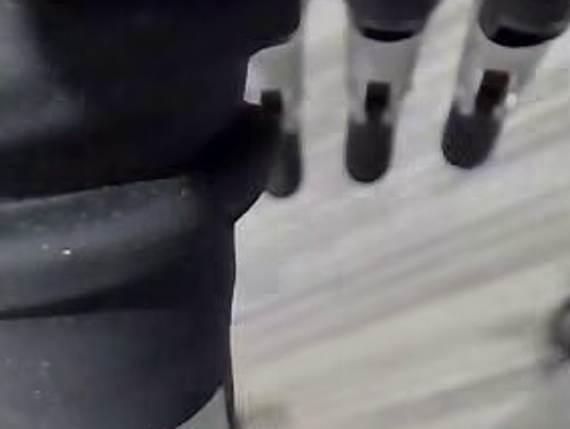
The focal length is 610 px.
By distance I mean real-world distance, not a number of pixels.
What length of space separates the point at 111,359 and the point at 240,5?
38 millimetres

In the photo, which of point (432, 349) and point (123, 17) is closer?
point (123, 17)

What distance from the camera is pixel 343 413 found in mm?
685

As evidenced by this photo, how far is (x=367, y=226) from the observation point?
0.693 m

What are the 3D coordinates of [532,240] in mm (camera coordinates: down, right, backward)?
(26, 247, -592)

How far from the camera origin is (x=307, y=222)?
29.01 inches

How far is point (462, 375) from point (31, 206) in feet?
2.031

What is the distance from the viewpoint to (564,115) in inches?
23.20

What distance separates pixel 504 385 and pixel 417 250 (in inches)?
6.54

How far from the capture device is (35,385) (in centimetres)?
6.6

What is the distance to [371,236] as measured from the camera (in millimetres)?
688

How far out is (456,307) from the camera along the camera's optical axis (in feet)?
2.057

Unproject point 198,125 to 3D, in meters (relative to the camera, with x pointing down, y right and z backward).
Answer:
(-0.008, -0.008, -0.060)

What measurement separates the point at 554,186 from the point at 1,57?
0.611m

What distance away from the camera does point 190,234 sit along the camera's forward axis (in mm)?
62

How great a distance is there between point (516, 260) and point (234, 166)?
58.7cm

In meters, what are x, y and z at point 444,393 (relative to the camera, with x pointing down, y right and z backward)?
(0.189, 0.169, -0.624)

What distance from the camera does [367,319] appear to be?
68.1cm

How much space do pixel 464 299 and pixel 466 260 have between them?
40mm

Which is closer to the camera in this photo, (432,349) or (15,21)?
(15,21)

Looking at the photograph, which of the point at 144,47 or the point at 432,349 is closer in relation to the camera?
the point at 144,47
